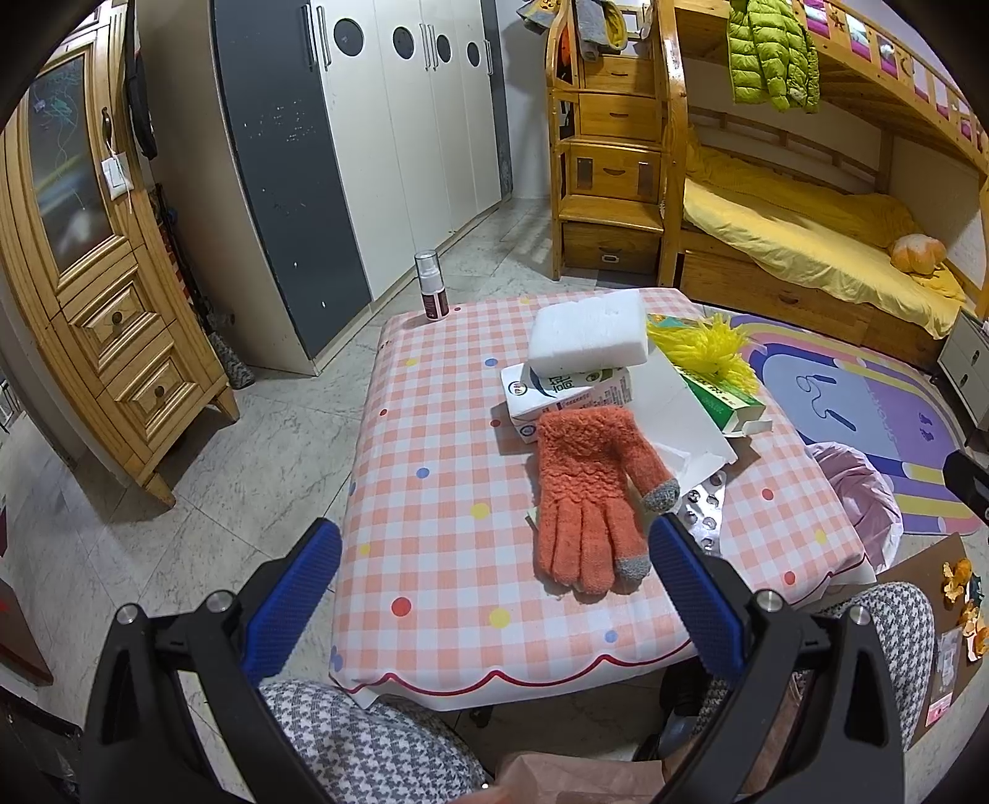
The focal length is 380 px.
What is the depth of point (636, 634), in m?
0.212
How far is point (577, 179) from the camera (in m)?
1.419
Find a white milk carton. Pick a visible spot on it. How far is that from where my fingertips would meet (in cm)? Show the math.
Where the fingertips would meet: at (492, 517), depth ≈ 13.1 cm
White milk carton: at (530, 394), depth ≈ 32.3 cm
Ahead = object depth - fingertip depth = 32.3 - 13.1 = 19.2 cm
Right of the fingertips ≈ 3.2 cm
Down from the fingertips ≈ -5.4 cm
Distance = √(ahead² + right² + down²) = √(19.2² + 3.2² + (-5.4)²) = 20.2 cm
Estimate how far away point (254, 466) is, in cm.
91.9
